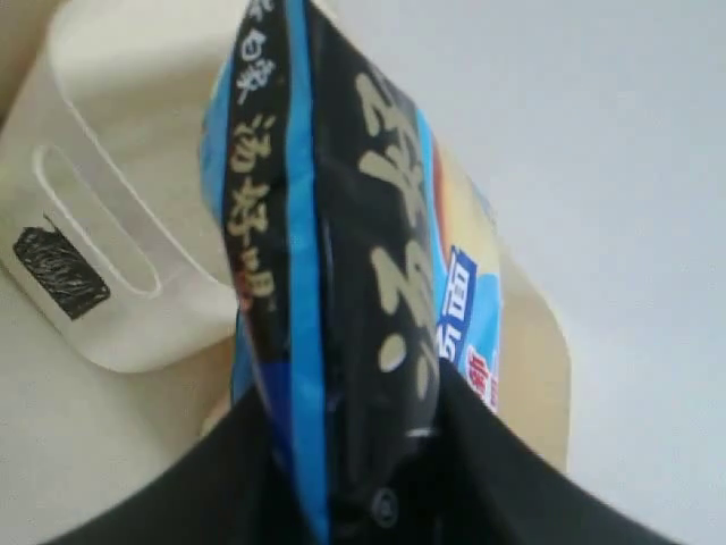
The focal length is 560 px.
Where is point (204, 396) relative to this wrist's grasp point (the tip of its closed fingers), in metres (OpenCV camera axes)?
(-0.102, 0.066, 0.246)

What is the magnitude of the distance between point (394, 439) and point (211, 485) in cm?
2.2

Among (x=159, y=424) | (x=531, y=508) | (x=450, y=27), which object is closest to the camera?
(x=531, y=508)

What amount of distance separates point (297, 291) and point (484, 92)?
14.20 inches

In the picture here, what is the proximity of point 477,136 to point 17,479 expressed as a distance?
0.350 metres

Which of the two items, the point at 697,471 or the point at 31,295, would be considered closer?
the point at 31,295

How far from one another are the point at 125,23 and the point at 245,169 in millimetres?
241

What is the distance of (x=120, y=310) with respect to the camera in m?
0.281

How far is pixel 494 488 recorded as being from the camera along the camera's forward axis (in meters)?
0.065

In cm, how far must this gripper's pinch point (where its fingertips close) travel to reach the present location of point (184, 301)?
15.3

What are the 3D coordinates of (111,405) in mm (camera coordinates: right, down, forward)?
(-144, 91, 325)

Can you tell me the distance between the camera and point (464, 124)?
0.414 metres

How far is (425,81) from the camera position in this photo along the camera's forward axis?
1.355 feet

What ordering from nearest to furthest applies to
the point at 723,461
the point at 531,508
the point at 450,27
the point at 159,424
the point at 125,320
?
the point at 531,508 < the point at 125,320 < the point at 159,424 < the point at 450,27 < the point at 723,461

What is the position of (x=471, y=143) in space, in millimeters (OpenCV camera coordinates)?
(82, -78, 419)

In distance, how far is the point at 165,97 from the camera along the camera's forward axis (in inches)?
15.27

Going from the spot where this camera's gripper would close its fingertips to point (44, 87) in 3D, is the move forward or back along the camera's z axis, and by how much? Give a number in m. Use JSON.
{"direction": "forward", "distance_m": 0.110}

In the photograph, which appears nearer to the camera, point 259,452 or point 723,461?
point 259,452

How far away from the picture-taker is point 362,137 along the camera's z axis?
7.7 centimetres

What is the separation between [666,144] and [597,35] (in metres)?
0.082

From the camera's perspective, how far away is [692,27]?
1.065 ft

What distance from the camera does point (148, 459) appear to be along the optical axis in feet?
1.067

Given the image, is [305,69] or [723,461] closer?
[305,69]

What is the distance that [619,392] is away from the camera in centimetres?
45.9

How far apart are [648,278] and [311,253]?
397 millimetres

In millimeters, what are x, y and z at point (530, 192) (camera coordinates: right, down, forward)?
(125, -41, 416)

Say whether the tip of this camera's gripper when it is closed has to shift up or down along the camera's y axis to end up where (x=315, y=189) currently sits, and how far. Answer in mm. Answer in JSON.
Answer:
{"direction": "up", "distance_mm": 39}
